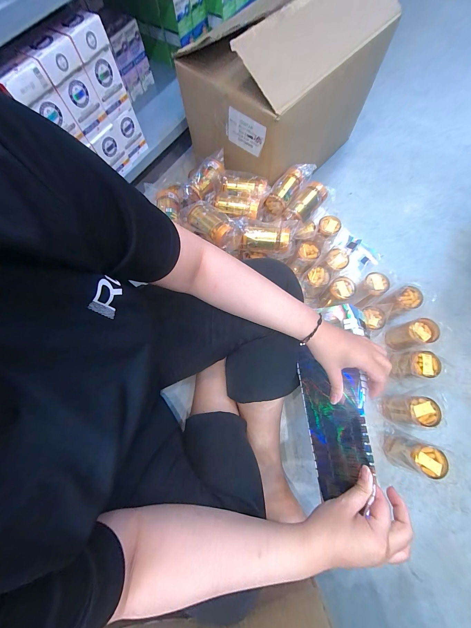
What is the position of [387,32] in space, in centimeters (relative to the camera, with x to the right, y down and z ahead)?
(33.3, -61.6, 52.1)

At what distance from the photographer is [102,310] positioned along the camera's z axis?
0.221 m

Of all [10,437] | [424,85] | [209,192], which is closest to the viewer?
[10,437]

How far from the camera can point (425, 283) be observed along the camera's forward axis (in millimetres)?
645

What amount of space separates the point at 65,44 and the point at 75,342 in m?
0.552

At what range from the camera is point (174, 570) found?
0.265m

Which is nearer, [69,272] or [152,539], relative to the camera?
[69,272]

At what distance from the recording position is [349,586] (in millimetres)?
462

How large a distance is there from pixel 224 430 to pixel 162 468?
11.7cm

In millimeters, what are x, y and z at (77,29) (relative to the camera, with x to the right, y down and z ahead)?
(-275, -495, 414)

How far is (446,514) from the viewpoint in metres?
0.484

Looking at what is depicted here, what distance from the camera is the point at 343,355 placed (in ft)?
1.146

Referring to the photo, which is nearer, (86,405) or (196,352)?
(86,405)

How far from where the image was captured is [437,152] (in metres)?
0.766

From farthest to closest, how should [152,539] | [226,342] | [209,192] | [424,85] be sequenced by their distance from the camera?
[424,85] > [209,192] > [226,342] > [152,539]

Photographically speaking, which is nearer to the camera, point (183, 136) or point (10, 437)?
point (10, 437)

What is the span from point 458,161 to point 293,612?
1.192m

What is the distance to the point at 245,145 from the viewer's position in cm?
53.4

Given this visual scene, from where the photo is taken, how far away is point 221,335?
43.0 cm

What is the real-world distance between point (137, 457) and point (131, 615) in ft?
0.526

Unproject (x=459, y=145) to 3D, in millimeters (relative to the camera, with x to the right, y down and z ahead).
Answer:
(750, -564, 796)

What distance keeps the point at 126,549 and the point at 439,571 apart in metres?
0.599

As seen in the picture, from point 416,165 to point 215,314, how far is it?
2.794ft
